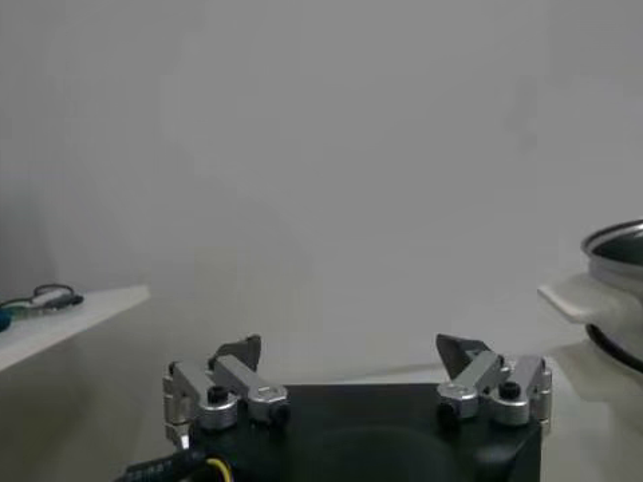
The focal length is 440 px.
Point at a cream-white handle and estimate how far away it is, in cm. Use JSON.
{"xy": [592, 303], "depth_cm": 30.6}
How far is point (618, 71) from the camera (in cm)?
59.8
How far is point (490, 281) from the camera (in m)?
0.661
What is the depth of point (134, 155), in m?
0.729
